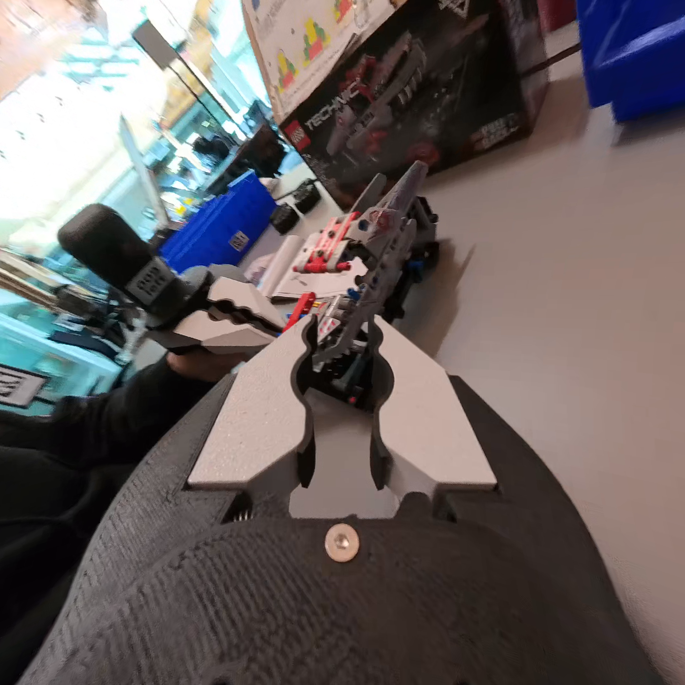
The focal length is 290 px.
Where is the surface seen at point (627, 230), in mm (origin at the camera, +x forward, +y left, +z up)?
(166, -164, 64)

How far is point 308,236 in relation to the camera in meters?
0.50

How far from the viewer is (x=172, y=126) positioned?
4891 mm

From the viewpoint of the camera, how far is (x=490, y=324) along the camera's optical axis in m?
0.19

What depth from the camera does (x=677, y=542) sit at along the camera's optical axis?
9.8 centimetres

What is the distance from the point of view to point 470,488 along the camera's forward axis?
0.204ft

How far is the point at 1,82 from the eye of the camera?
11.602ft

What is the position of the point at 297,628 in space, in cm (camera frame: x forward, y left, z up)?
(4.1, 0.6, -4.0)

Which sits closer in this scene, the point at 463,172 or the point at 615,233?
the point at 615,233

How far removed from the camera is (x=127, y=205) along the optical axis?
15.460ft

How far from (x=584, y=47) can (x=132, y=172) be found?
630.3cm

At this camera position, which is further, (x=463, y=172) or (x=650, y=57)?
(x=463, y=172)

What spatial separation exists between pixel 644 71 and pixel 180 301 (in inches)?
14.03

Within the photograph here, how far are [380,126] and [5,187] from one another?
20.901 feet

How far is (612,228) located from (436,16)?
0.21 meters

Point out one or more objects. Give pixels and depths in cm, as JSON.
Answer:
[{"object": "model", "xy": [374, 259], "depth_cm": 18.5}, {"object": "lego box", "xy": [407, 112], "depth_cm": 29.3}]

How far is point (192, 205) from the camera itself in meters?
4.30

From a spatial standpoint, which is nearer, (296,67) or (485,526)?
(485,526)
